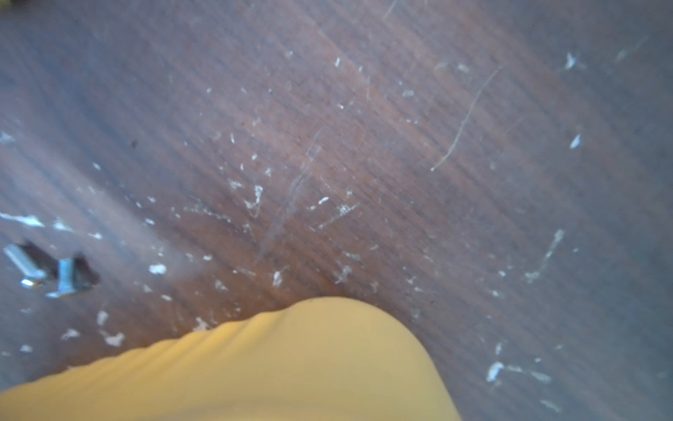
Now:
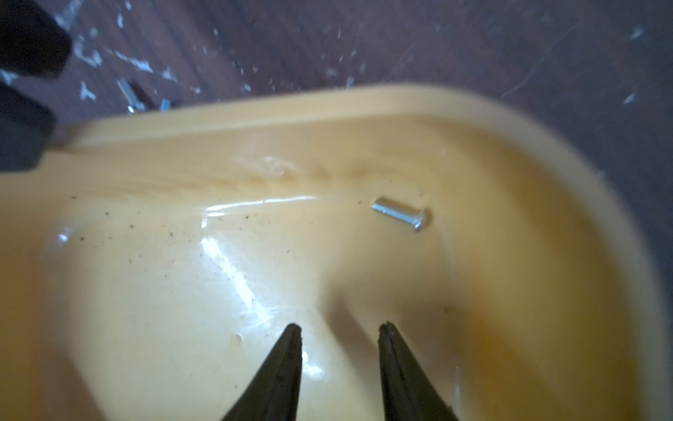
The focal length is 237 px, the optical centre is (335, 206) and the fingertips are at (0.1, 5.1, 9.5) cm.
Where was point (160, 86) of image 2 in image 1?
[56, 239]
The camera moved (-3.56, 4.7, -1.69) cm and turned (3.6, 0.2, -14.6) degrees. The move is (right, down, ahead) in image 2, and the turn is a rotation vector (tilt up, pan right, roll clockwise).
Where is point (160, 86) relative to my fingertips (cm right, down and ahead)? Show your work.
Match in image 1: (56, 239)
Lens distortion: small
With the camera's turn undone = (56, 239) rotated by (-3.6, -0.2, 14.6) degrees = (52, 182)
Shift in x = 52 − 160 = -108 px
Pixels from centre = 52 − 335 = -283 px
Depth = (focal length × move right − pixels from centre × move ahead) ÷ shift = (237 × (-3.56) − (-283) × (-1.69)) ÷ (-108) = (-843.72 − 478.27) ÷ (-108) = -1321.99 ÷ (-108) = 12.2 cm
Right of the camera ≈ -9.1 cm
Down from the camera ≈ -5.8 cm
From the fingertips = (right, down, depth) − fingertips = (-9.1, -5.8, 12.2) − (0.1, 5.1, 9.5) = (-9.2, -10.9, 2.7) cm
Would closing now pinch that exact spot? no
